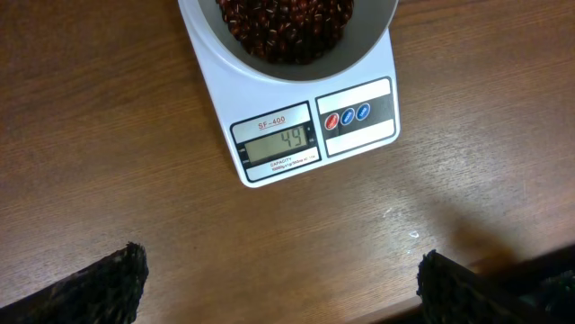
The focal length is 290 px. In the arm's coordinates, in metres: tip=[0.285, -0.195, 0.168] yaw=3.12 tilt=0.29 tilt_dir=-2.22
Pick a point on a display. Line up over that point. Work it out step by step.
Display: at (282, 142)
Going straight down, the gripper lands at: (255, 160)
Error right in the image ~ 0.024 m
Error up in the image ~ 0.015 m
Image right, in the arm's axes = (cos(yaw), sin(yaw)) = (cos(3.12), sin(3.12)) = (-1.000, 0.022)
Image up, in the arm's axes = (-sin(yaw), cos(yaw)) = (-0.022, -1.000)
Move = error right * image right + error up * image up = 0.024 * (-1.000, 0.022) + 0.015 * (-0.022, -1.000) = (-0.024, -0.014) m
Target = tip + move = (0.285, -0.195) + (-0.024, -0.014) = (0.261, -0.209) m
Distance to move = sqrt((-0.024)**2 + (-0.014)**2) = 0.028 m
Lined up before moving (within 0.02 m)? 0.028 >= 0.02, so no
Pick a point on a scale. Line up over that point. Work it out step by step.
Scale: at (306, 115)
Going straight down, the gripper lands at: (255, 160)
Error right in the image ~ 0.043 m
Error up in the image ~ 0.038 m
Image right, in the arm's axes = (cos(yaw), sin(yaw)) = (cos(3.12), sin(3.12)) = (-1.000, 0.022)
Image up, in the arm's axes = (-sin(yaw), cos(yaw)) = (-0.022, -1.000)
Move = error right * image right + error up * image up = 0.043 * (-1.000, 0.022) + 0.038 * (-0.022, -1.000) = (-0.044, -0.037) m
Target = tip + move = (0.285, -0.195) + (-0.044, -0.037) = (0.241, -0.232) m
Distance to move = sqrt((-0.044)**2 + (-0.037)**2) = 0.057 m
Lined up before moving (within 0.02 m)? 0.057 >= 0.02, so no
